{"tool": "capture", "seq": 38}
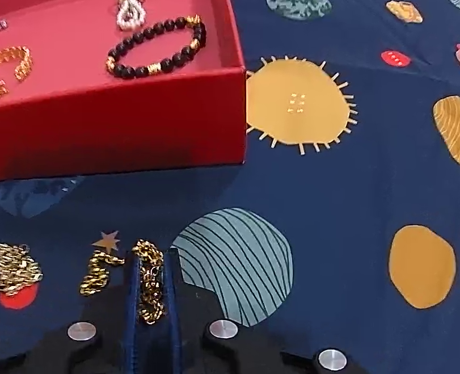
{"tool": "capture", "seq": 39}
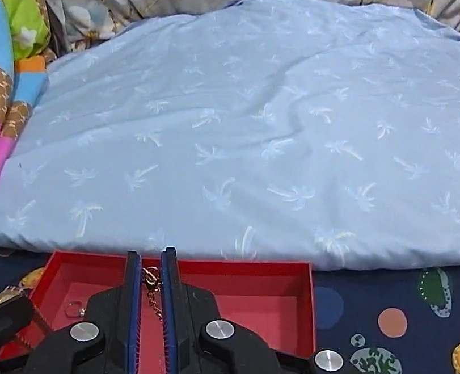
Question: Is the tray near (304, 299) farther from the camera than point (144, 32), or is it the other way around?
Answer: That's point (144, 32).

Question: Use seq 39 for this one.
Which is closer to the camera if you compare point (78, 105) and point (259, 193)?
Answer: Point (259, 193) sits closer.

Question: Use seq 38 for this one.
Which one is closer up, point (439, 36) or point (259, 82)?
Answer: That's point (259, 82).

